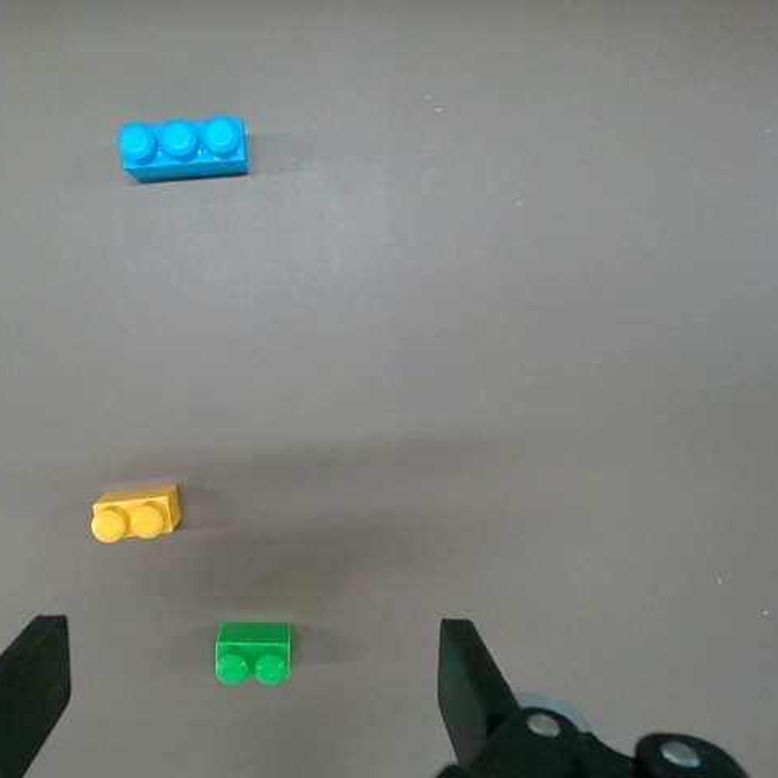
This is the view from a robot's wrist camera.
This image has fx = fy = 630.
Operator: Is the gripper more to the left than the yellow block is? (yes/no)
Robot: No
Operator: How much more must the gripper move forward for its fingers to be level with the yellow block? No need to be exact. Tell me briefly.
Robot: Close to 0.33 m.
